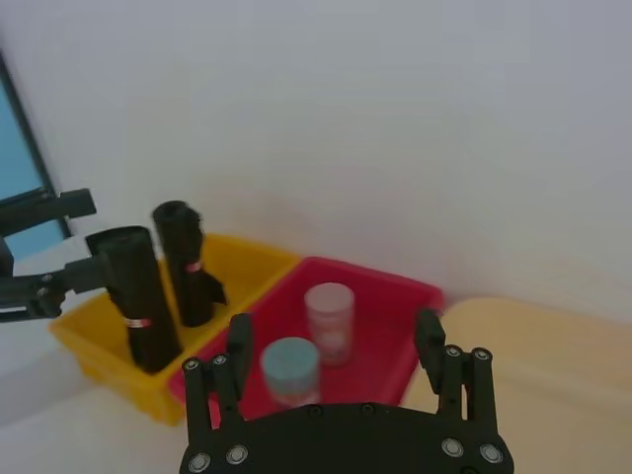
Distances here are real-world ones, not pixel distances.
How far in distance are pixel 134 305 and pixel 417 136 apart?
0.33 m

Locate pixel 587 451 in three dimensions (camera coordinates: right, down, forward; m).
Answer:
(0.229, 0.183, 0.328)

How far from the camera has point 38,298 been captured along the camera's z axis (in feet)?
0.62

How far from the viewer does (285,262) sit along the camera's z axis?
0.51 metres

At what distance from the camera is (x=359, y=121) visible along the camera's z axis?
405 mm

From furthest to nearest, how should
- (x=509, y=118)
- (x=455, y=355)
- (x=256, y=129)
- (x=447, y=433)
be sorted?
(x=256, y=129) > (x=509, y=118) > (x=455, y=355) > (x=447, y=433)

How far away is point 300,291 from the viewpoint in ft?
1.60

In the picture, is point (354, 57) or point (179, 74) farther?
point (179, 74)

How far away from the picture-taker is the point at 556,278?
1.220 feet

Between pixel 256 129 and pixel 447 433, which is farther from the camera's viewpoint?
pixel 256 129

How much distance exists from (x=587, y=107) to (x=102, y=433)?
513 millimetres

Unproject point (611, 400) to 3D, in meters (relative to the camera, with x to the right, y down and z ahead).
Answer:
(0.276, 0.154, 0.361)

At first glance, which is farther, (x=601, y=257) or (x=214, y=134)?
(x=214, y=134)

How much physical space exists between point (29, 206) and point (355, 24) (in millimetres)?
312

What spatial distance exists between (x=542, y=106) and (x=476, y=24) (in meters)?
0.09

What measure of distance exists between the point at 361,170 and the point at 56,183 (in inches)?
28.67

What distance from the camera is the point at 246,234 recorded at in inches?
22.34

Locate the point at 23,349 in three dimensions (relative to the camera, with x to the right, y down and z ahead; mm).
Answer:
(-362, 138, 472)

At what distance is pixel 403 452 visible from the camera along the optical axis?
9.8 cm

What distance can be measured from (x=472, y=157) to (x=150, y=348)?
0.38 meters

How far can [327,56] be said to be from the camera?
394 millimetres

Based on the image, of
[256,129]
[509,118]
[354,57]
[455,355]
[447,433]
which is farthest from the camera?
[256,129]

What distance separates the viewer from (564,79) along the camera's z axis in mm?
298
